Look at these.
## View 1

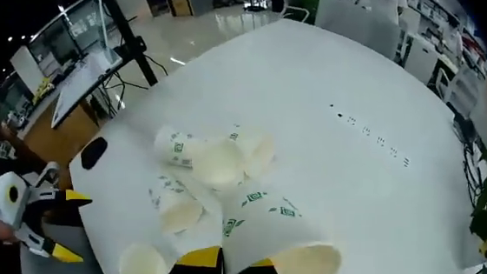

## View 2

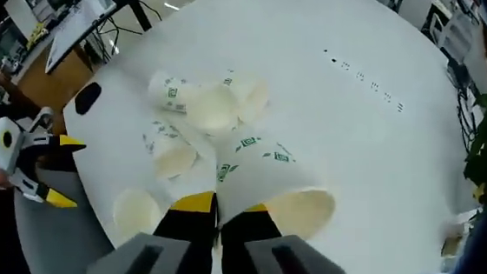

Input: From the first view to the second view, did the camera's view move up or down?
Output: down
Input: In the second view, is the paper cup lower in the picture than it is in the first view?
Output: no
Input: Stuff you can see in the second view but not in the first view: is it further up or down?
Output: down
